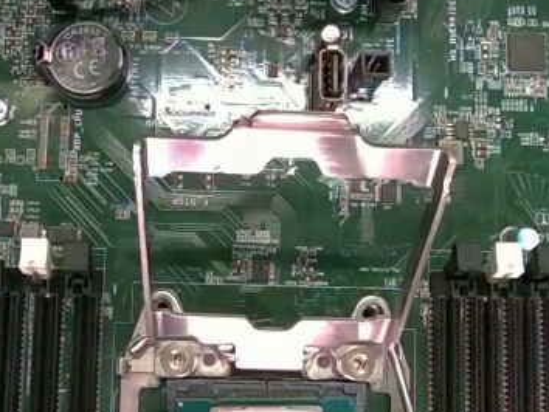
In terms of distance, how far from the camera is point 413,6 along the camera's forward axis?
0.586 feet

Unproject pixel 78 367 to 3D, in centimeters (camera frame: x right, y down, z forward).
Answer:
(-5.1, 4.2, 15.5)

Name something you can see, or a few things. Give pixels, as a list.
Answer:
- cpu cover (279, 151)

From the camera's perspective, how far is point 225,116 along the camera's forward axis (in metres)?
0.170

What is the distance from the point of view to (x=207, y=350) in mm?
155

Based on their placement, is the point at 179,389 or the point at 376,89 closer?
the point at 179,389

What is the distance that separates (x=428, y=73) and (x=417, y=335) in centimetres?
7.3

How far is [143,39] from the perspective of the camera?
171 mm

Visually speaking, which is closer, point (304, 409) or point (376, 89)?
point (304, 409)

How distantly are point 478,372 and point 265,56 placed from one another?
0.102 meters

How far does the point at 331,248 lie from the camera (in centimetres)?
16.7

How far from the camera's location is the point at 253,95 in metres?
0.171

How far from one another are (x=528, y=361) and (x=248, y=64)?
0.109 meters

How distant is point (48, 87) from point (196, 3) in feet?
0.155

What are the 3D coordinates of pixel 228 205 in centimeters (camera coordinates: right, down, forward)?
(-1.3, 0.0, 16.6)

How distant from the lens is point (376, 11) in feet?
0.578

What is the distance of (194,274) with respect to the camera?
6.40 inches
